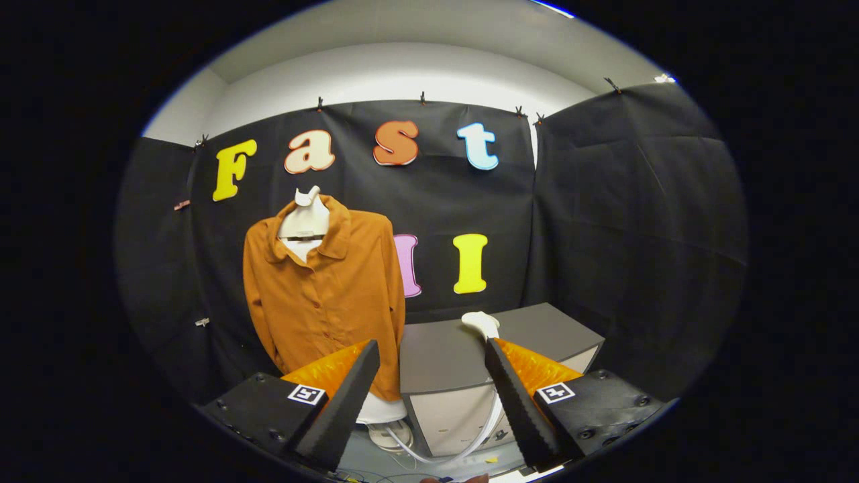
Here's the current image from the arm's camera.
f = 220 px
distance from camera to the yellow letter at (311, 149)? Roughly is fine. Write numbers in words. Thirty inches.
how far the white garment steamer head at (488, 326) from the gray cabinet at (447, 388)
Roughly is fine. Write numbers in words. Nine inches.
